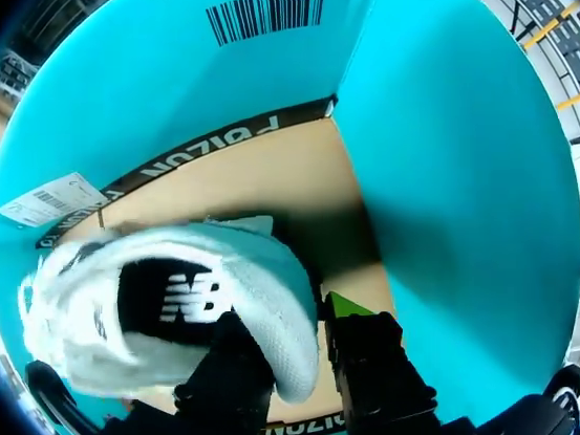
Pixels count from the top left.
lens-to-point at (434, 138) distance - 6.4 cm.
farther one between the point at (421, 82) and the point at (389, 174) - The point at (389, 174).
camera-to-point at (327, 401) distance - 16.0 cm.
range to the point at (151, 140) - 11.3 cm.
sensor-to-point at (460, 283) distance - 7.1 cm.
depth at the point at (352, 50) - 8.6 cm.
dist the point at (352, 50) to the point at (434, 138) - 6.4 cm.
